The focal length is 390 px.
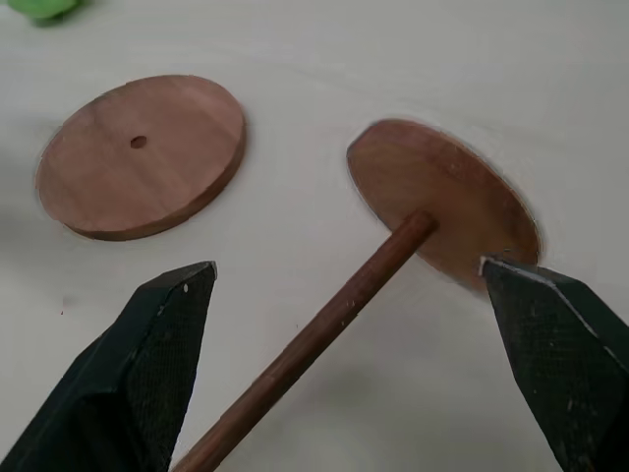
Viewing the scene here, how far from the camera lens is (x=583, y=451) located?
64 millimetres

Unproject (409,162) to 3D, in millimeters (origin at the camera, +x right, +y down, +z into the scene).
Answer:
(37, -26, 144)

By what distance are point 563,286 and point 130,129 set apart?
28.0cm

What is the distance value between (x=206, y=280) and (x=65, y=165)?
22.5cm

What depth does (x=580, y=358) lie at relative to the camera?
0.06 m

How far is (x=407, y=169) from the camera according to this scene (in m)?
0.15

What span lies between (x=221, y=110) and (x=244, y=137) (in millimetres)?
29

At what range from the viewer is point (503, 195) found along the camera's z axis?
0.13m

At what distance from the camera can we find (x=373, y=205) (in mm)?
184

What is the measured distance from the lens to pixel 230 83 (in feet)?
1.00

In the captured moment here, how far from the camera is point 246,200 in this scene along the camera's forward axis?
0.796 ft

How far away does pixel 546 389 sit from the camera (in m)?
0.07

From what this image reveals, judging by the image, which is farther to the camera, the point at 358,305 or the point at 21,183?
the point at 21,183

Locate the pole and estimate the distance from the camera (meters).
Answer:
[324, 324], 0.142 meters

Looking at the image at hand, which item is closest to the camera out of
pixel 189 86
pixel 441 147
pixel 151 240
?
pixel 441 147

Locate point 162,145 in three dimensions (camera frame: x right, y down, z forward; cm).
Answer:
(-10.1, -6.0, 26.1)

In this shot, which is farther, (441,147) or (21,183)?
(21,183)

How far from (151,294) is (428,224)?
4.62 inches
